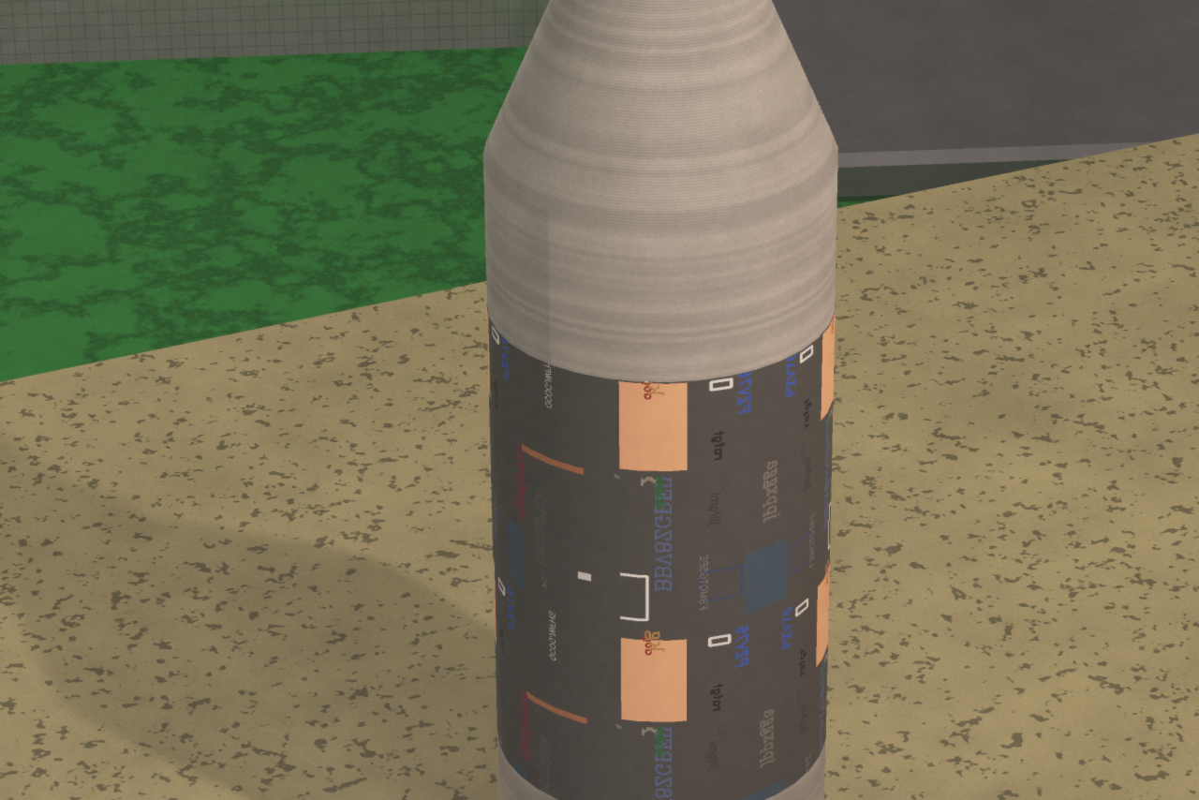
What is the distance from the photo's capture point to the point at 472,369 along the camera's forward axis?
1.157 m

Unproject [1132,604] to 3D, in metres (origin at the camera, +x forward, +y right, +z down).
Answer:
(1.036, 0.140, 0.054)

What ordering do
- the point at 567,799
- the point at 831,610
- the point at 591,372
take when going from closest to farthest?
the point at 591,372 < the point at 567,799 < the point at 831,610

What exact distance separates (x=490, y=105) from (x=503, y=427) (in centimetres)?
255.7

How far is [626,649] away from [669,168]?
11.4 cm

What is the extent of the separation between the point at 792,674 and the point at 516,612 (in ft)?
0.207

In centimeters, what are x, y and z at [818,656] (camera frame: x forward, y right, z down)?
(88.5, 4.9, 5.8)

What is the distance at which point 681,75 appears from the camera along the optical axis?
0.807 m

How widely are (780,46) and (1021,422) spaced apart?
324 mm

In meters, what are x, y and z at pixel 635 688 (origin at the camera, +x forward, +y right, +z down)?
(0.862, 0.008, 0.063)

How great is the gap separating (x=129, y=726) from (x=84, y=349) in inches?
79.97

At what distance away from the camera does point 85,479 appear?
1101 mm

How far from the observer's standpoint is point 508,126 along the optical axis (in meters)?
0.830

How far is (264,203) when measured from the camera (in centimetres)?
322.6

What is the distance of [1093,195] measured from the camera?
4.136ft

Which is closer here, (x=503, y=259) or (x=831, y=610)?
(x=503, y=259)

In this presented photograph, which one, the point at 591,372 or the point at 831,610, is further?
the point at 831,610

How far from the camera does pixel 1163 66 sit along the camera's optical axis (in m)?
2.296

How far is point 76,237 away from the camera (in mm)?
3172

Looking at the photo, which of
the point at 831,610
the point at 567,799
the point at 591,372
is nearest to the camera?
the point at 591,372

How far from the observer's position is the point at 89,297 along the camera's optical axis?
10.092ft

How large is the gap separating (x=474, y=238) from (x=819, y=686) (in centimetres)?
228.8
